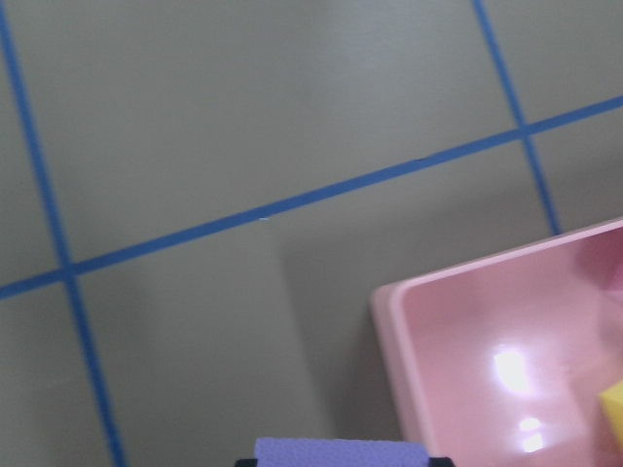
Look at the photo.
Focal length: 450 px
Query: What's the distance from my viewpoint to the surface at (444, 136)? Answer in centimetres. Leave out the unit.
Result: 40.1
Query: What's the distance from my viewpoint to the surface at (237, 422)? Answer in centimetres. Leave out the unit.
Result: 36.5
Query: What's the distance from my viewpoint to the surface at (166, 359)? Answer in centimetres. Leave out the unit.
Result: 36.3
